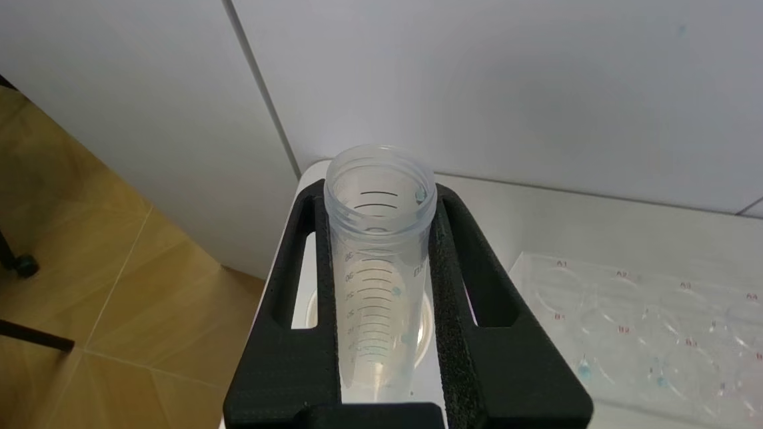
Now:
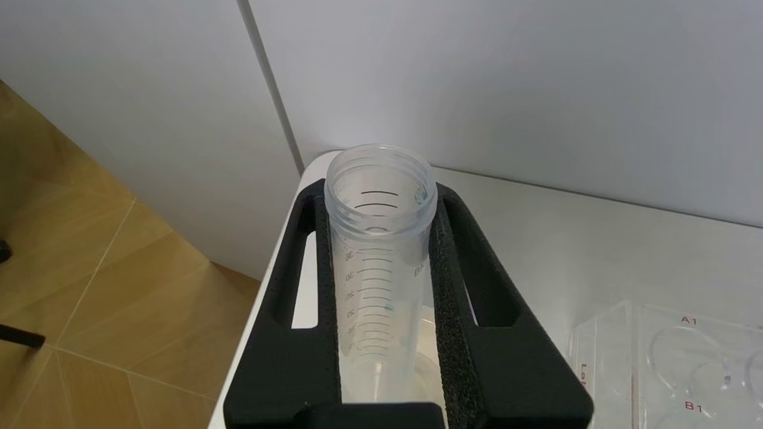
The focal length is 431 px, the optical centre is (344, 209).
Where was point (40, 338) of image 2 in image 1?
[70, 343]
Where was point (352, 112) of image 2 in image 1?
[329, 130]
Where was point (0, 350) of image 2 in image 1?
[34, 356]
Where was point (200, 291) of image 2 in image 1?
[214, 293]
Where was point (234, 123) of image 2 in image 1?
[240, 141]
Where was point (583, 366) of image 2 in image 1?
hidden
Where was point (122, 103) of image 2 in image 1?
[148, 129]
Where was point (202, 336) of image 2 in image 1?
[218, 333]
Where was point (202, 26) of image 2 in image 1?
[215, 74]
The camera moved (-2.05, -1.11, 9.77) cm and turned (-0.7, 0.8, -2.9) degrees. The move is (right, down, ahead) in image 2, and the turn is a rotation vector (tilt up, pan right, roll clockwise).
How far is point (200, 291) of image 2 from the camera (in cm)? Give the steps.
Match in image 1: (214, 293)
Lens distortion: small
Without the rotation = (214, 293) rotated by (0.7, -0.8, 2.9) degrees = (204, 281)
Parallax in y = 281 - 291 = -10 px
Pixels from centre = 281 - 209 = 72 px
Depth = (focal length · move down - pixels from centre · move ahead) / parallax = (431 · (-1.11) - 72 · 9.77) / (-10) = (-478.41 - 703.44) / (-10) = -1181.85 / (-10) = 118.2 cm
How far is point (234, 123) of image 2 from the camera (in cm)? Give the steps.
Match in image 1: (240, 141)
Lens distortion: small
Without the rotation = (240, 141) rotated by (0.7, -0.8, 2.9) degrees = (237, 130)
Parallax in y = 130 - 123 = 7 px, too small to triangulate
Estimated depth ≈ 38.2 cm
